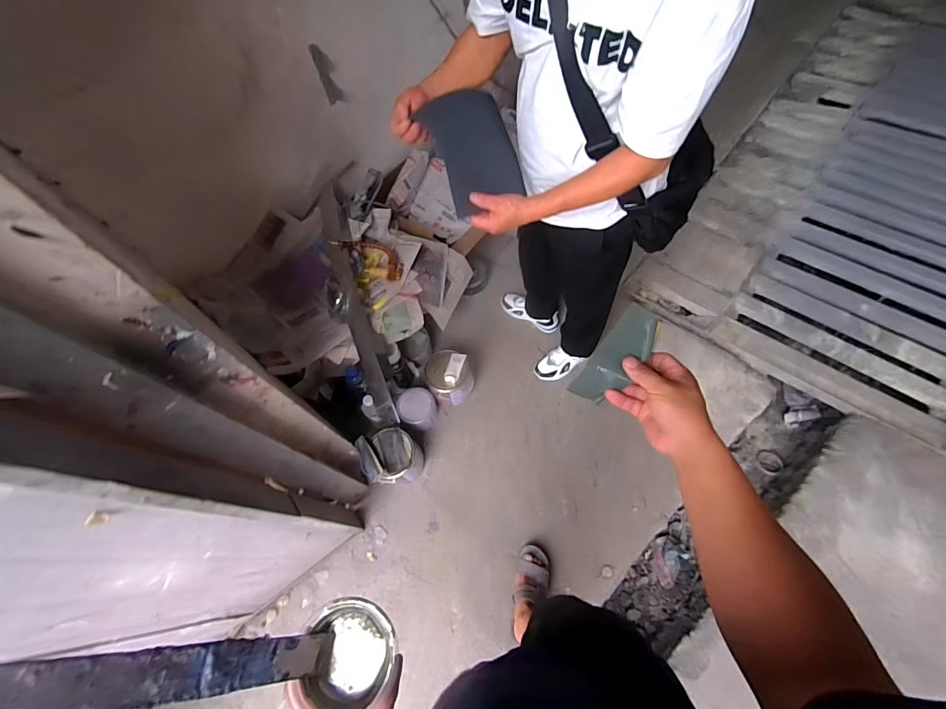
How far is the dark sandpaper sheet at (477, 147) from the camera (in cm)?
85.4
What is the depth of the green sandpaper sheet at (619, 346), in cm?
50.7
